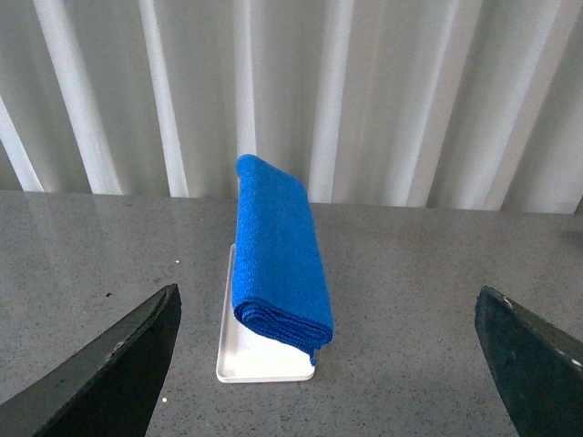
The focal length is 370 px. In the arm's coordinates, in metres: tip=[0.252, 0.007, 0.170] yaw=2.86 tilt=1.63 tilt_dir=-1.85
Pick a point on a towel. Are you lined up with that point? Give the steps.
Towel: at (278, 255)
Going straight down, the gripper lands: below the picture
Offset right in the picture ≈ -0.018 m
Offset up in the picture ≈ 0.224 m
Picture right, in the arm's axes = (cos(yaw), sin(yaw)) = (cos(2.86), sin(2.86)) = (-0.961, 0.278)
Picture up, in the arm's axes = (-sin(yaw), cos(yaw)) = (-0.278, -0.961)
Move = offset right × picture right + offset up × picture up = -0.018 × (-0.961, 0.278) + 0.224 × (-0.278, -0.961) = (-0.045, -0.220) m
Target = tip + move = (0.252, 0.007) + (-0.045, -0.220) = (0.207, -0.213) m
Distance to move = √((-0.045)² + (-0.220)²) = 0.225 m
Lined up (within 0.02 m)? 0.225 ≥ 0.02, so no
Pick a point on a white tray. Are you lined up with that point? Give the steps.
White tray: at (263, 350)
Going straight down, the gripper lands: below the picture
Offset right in the picture ≈ -0.034 m
Offset up in the picture ≈ 0.235 m
Picture right, in the arm's axes = (cos(yaw), sin(yaw)) = (cos(2.86), sin(2.86)) = (-0.961, 0.278)
Picture up, in the arm's axes = (-sin(yaw), cos(yaw)) = (-0.278, -0.961)
Move = offset right × picture right + offset up × picture up = -0.034 × (-0.961, 0.278) + 0.235 × (-0.278, -0.961) = (-0.033, -0.235) m
Target = tip + move = (0.252, 0.007) + (-0.033, -0.235) = (0.219, -0.228) m
Distance to move = √((-0.033)² + (-0.235)²) = 0.237 m
Lined up (within 0.02 m)? 0.237 ≥ 0.02, so no
